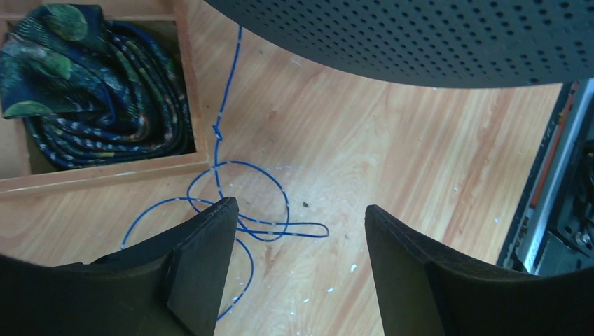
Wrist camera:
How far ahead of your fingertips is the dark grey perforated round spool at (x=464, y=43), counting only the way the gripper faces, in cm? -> 1.7 centimeters
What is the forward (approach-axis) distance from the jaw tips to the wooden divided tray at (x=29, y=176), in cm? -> 0.9 centimeters
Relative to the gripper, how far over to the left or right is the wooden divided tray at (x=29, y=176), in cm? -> 13.6 centimeters left
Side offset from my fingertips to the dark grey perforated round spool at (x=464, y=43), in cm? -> 5.5 centimeters right
